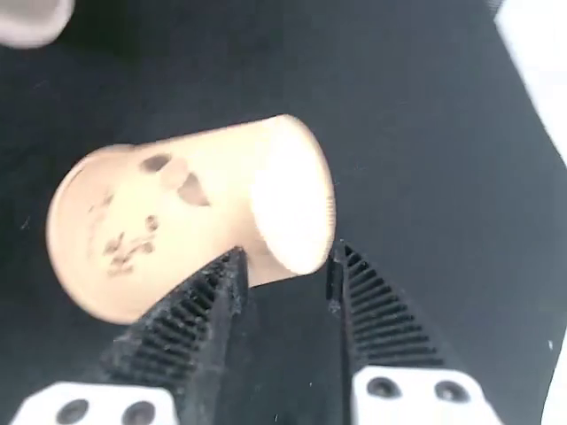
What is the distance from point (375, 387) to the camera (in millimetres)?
79

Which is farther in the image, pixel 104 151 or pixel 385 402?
pixel 104 151

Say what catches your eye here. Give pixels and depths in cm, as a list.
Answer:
- paper cup (178, 230): 15.0 cm

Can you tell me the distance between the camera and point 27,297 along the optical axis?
6.69 inches

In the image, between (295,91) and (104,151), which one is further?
(295,91)

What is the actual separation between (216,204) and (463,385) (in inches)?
3.75

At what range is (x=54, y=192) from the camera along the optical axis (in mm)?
175

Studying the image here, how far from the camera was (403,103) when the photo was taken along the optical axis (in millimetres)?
304

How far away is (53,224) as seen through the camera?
0.166 metres

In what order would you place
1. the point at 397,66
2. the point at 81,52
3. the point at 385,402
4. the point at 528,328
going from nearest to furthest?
the point at 385,402, the point at 81,52, the point at 397,66, the point at 528,328

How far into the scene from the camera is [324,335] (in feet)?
0.863

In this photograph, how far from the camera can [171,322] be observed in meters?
0.098

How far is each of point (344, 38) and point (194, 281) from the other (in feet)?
0.706

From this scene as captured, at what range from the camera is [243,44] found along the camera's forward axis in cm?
22.7

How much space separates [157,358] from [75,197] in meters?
0.105

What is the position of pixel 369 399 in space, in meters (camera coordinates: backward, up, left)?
(-0.075, -0.036, -0.017)

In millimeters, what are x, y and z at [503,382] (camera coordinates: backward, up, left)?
(-384, -168, -215)

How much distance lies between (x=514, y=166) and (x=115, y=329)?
381mm
